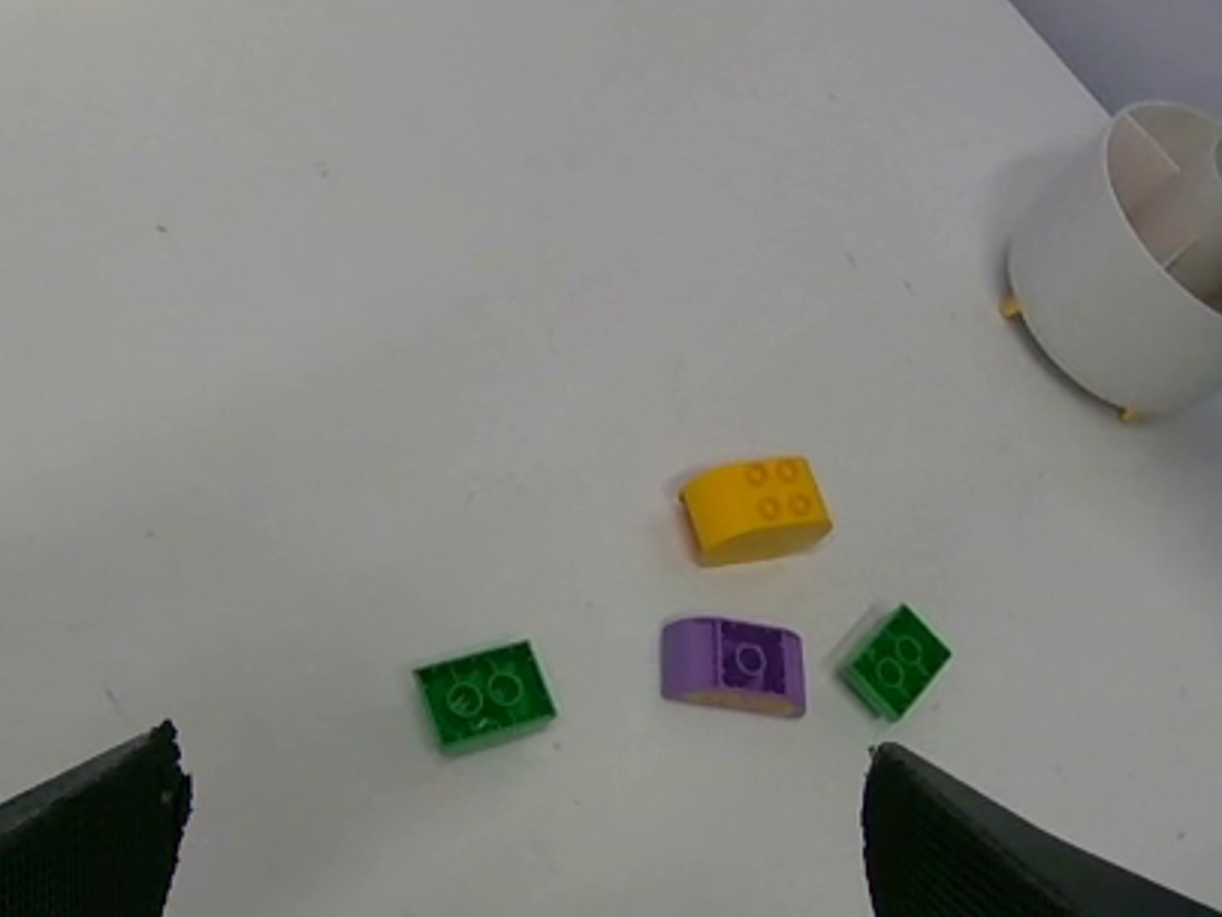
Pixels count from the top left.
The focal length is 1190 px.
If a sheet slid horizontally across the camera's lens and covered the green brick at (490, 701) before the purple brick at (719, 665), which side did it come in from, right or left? Left.
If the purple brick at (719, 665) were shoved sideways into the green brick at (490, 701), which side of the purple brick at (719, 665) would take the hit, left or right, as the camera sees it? Left.
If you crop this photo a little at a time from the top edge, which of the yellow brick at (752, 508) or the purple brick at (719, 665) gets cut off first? The yellow brick.
